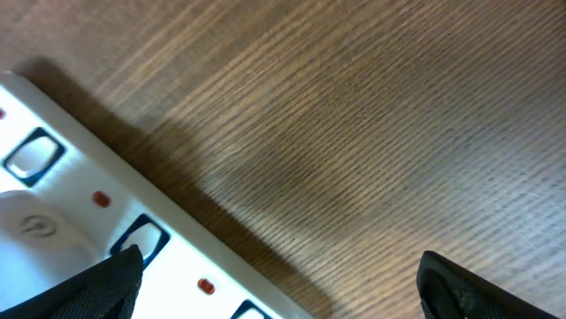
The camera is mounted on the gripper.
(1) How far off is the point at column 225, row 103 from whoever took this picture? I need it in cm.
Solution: ~12.3 centimetres.
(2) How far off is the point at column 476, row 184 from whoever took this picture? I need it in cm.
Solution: ~11.7 centimetres.
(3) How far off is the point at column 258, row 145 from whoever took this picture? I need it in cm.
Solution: ~12.4 centimetres.
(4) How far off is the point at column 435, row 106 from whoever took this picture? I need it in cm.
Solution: ~11.4 centimetres.
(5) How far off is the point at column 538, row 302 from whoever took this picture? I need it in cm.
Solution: ~12.0 centimetres.
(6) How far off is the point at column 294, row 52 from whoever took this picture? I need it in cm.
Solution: ~11.8 centimetres.
